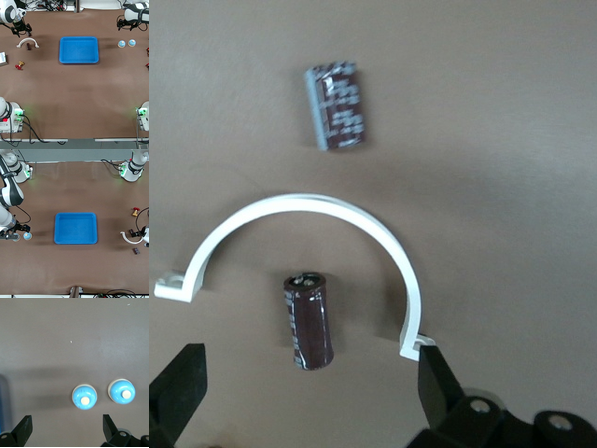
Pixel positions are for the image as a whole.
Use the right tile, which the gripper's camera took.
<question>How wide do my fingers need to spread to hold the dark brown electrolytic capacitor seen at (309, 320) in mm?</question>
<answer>25mm</answer>
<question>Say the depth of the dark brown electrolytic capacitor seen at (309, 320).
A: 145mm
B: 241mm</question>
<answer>B</answer>
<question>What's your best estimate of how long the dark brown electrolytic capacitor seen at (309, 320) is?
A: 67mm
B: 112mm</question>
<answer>A</answer>
